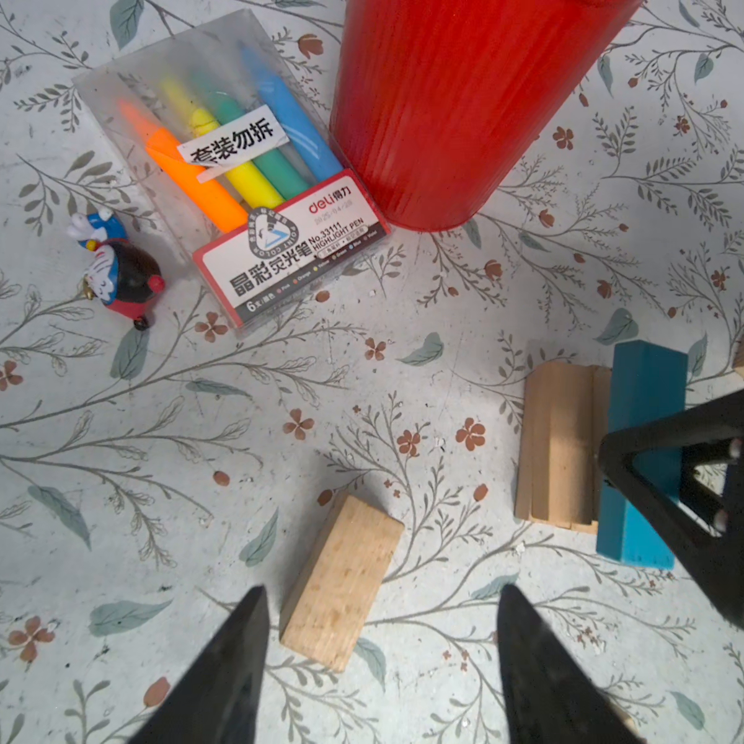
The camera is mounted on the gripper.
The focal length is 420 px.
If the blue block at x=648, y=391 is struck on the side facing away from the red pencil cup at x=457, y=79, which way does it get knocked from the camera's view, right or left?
left
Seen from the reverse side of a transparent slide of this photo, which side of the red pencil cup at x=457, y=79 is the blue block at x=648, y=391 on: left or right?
left
